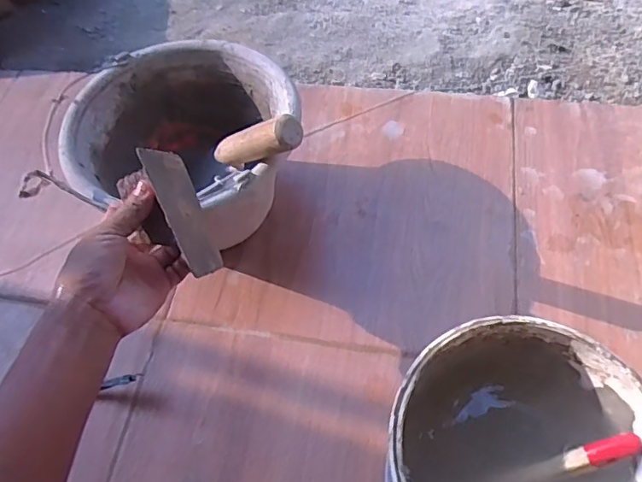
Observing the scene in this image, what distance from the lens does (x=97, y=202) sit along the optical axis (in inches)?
19.14

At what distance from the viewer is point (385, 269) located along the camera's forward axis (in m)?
0.609

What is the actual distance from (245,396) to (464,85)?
55.3cm

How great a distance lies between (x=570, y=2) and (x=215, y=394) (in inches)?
33.19

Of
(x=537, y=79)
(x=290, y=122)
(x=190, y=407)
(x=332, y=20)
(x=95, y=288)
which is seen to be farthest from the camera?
(x=332, y=20)

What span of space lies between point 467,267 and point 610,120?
296mm

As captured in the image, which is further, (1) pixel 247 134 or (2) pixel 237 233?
(2) pixel 237 233

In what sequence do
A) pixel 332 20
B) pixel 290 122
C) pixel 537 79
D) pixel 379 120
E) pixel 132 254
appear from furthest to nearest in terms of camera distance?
pixel 332 20 > pixel 537 79 > pixel 379 120 > pixel 290 122 > pixel 132 254

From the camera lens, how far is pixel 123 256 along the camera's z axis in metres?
0.393

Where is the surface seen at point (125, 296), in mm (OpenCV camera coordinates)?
(-143, 41, 376)

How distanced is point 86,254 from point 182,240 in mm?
69

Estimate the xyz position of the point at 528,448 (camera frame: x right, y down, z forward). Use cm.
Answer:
(16.7, 16.7, 41.4)

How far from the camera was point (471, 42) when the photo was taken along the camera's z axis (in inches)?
32.36

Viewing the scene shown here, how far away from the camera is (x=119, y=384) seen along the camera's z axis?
1.764ft

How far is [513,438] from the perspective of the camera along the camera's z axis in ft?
1.373

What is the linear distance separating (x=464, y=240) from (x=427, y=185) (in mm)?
89

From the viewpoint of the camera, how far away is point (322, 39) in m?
0.851

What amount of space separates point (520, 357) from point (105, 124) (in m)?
0.488

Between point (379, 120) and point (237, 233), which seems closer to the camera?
point (237, 233)

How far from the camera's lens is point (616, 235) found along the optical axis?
0.604m

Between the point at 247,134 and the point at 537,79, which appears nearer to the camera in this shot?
the point at 247,134

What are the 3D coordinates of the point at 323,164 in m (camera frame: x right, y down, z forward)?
(0.003, -0.100, 0.676)

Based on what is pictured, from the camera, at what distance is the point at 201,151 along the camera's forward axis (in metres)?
0.707
